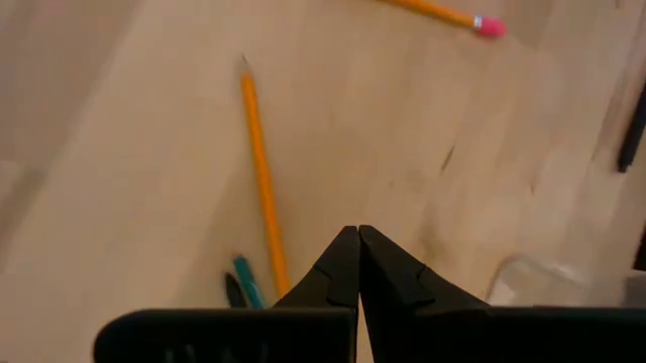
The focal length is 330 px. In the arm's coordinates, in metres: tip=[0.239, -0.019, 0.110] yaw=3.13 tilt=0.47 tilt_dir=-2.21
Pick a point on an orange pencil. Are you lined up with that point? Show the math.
Orange pencil: pixel (488, 26)
Going straight down, the gripper lands at: (290, 216)
Gap right in the image ~ 0.159 m
Gap up in the image ~ 0.152 m
Image right, in the arm's axes = (cos(yaw), sin(yaw)) = (cos(3.13), sin(3.13)) = (-1.000, 0.012)
Image up, in the arm's axes = (-sin(yaw), cos(yaw)) = (-0.012, -1.000)
Move = gap right * image right + gap up * image up = 0.159 * (-1.000, 0.012) + 0.152 * (-0.012, -1.000) = (-0.161, -0.150) m
Goal = tip + move = (0.239, -0.019) + (-0.161, -0.150) = (0.078, -0.169) m
Length of the move = sqrt((-0.161)**2 + (-0.150)**2) = 0.220 m
Lined up (within 0.02 m)? 0.220 >= 0.02, so no
